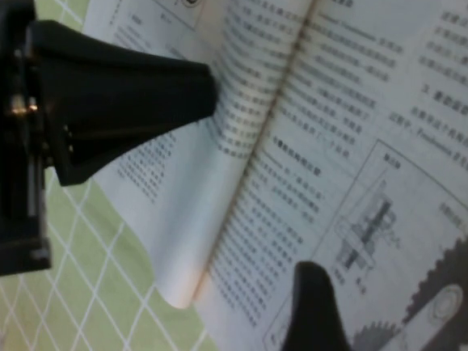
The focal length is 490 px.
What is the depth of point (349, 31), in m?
0.205
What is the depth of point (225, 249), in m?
0.258
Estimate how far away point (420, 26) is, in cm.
18.5
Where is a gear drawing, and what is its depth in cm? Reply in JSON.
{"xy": [373, 338], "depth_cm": 20.2}
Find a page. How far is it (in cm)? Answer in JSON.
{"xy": [362, 184], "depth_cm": 20.3}
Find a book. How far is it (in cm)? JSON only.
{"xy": [335, 158], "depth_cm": 21.2}
